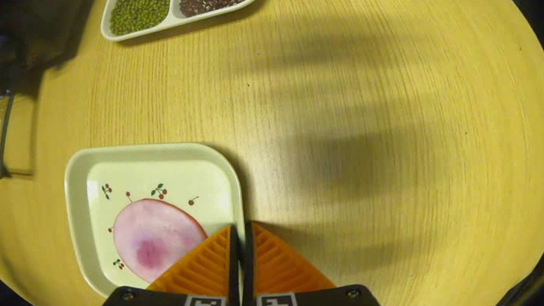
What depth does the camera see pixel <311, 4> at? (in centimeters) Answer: 14.6 centimeters
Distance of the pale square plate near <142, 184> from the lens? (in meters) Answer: 0.152 meters
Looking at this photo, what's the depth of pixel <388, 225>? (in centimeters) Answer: 13.5 centimeters
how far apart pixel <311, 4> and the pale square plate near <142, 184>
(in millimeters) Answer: 192 millimeters
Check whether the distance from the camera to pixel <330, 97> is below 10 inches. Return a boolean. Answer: True
